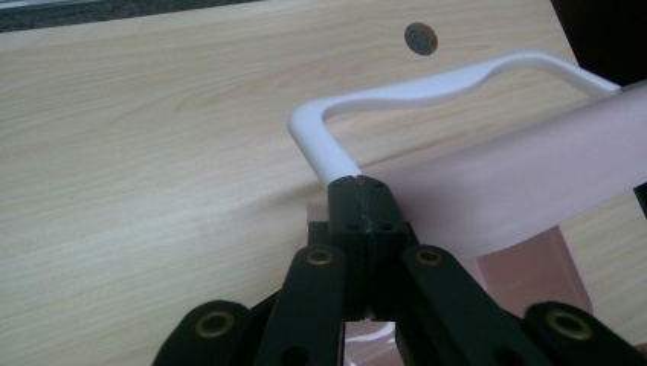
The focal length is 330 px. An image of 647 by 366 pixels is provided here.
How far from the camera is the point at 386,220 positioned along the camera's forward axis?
8.7 centimetres

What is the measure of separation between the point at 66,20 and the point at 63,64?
2.967 feet

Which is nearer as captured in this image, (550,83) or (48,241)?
(48,241)

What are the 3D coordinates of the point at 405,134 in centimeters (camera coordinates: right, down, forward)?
(10.1, -6.0, 41.1)

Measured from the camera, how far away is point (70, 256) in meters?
0.306

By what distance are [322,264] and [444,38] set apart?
46.5cm

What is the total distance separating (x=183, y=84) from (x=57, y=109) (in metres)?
0.121

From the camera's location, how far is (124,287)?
0.312 metres

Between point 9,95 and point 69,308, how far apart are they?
0.695ft

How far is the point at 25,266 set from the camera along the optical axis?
29.6cm

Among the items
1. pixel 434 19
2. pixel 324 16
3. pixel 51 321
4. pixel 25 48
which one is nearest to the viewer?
pixel 51 321

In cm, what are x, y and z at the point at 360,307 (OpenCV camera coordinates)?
(1.0, 3.2, 8.5)

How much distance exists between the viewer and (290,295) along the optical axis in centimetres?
6.3

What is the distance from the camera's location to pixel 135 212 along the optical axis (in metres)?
0.325

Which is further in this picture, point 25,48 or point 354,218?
point 25,48

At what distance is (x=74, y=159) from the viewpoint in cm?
32.0

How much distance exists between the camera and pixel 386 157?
1.308ft
